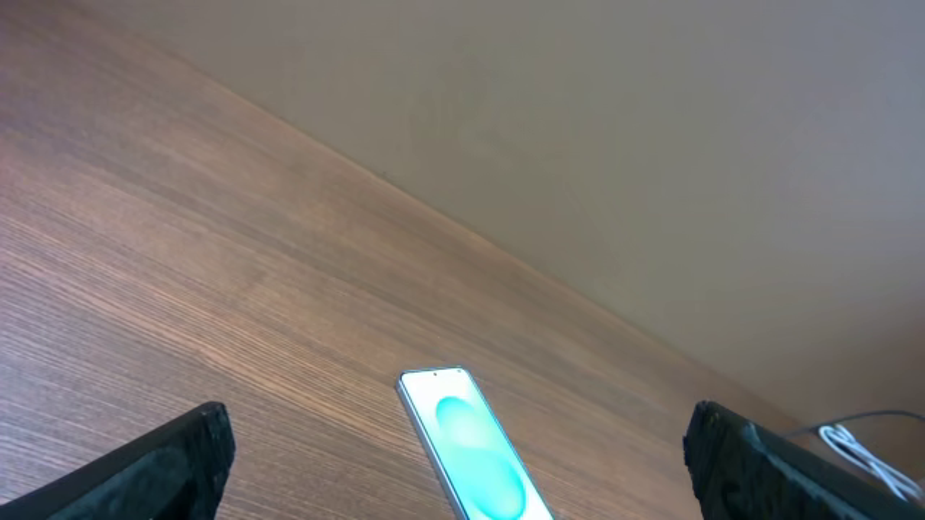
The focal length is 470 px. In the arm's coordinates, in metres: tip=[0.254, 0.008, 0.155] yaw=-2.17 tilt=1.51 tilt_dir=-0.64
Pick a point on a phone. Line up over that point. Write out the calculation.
Phone: at (489, 488)
Spot straight below the gripper: below the picture
Error right in the picture ≈ 0.126 m
Error up in the picture ≈ 0.125 m
Picture right, in the arm's axes = (cos(yaw), sin(yaw)) = (cos(-2.17), sin(-2.17)) = (-0.564, -0.826)
Picture up, in the arm's axes = (-sin(yaw), cos(yaw)) = (0.826, -0.564)
Move = error right · picture right + error up · picture up = 0.126 · (-0.564, -0.826) + 0.125 · (0.826, -0.564) = (0.032, -0.175) m
New position = tip + move = (0.254, 0.008) + (0.032, -0.175) = (0.286, -0.167) m
Length of the move = √(0.032² + (-0.175)²) = 0.178 m
Lined up to begin with (within 0.02 m)? 0.178 ≥ 0.02, so no
